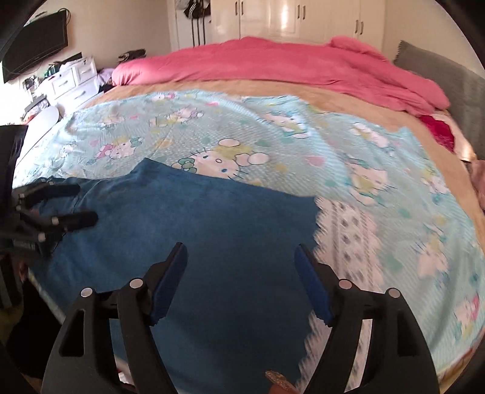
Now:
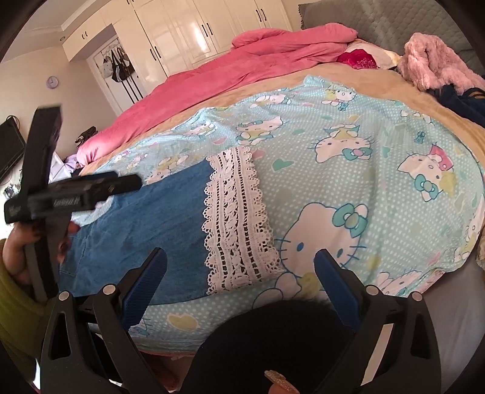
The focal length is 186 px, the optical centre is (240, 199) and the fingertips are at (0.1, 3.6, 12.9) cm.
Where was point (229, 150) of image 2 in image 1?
[349, 208]
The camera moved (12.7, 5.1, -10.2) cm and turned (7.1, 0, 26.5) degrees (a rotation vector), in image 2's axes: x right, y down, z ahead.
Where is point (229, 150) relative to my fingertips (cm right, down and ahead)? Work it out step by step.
Same point in image 1: (349, 208)
Lens distortion: too large to triangulate
Estimated depth ≈ 27.3 cm
Right of the camera ≈ -1.8 cm
Down from the camera ≈ -7.3 cm
From the fingertips = (right, down, depth) - fingertips = (-1.8, -7.3, 27.3) - (0.1, 3.6, 12.9) = (-1.9, -10.9, 14.4) cm
Between the fingers? no
